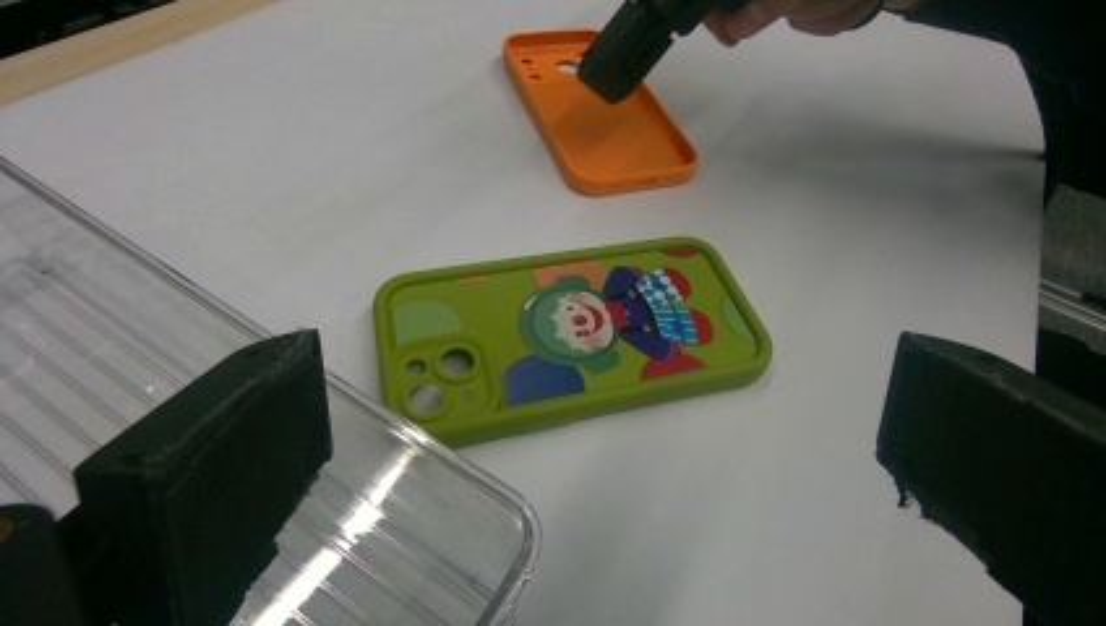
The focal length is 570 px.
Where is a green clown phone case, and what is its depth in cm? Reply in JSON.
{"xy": [536, 342], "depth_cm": 21.8}
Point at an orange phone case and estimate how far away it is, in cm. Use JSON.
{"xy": [619, 147], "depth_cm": 32.1}
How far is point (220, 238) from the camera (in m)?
0.253
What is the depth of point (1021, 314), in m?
0.271
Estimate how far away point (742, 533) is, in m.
0.190
